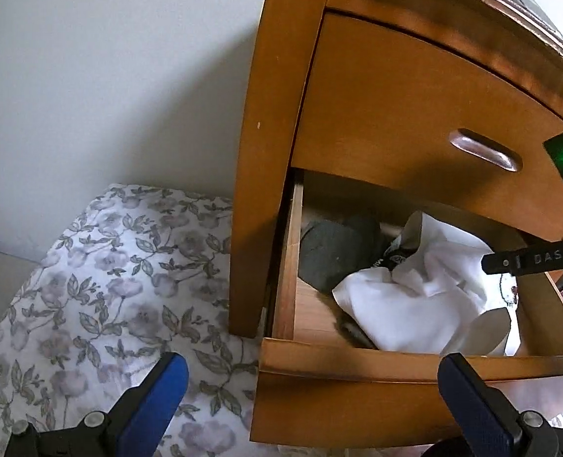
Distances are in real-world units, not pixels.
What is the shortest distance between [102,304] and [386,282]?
0.436m

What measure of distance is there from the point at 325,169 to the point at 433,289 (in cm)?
15.0

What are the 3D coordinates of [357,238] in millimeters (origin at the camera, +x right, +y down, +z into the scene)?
(82, 10, 318)

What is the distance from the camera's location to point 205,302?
468 mm

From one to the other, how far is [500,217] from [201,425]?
441 millimetres

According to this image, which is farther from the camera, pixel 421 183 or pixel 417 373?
pixel 421 183

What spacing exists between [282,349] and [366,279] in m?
0.162

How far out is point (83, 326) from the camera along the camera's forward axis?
38.8cm

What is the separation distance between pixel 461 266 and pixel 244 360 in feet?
1.019

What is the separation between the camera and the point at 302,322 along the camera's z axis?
0.259 m

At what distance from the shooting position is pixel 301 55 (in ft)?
0.704

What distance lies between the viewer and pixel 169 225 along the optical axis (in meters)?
0.609

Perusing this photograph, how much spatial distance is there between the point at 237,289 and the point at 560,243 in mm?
343

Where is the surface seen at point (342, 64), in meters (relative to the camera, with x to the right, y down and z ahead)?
(0.046, -0.137, 0.219)

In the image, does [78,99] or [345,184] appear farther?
[78,99]

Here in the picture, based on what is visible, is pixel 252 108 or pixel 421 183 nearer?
pixel 252 108

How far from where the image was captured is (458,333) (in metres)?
0.211

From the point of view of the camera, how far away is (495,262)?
0.207 metres

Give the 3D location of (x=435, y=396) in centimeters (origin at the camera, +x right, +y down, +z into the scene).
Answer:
(8.7, 9.5, 13.7)

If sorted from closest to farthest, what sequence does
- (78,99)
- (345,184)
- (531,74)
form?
(531,74), (345,184), (78,99)

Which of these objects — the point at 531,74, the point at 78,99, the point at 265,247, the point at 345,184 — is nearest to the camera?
the point at 531,74

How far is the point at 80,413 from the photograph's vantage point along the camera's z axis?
0.916 feet

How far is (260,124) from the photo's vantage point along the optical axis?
0.825 feet
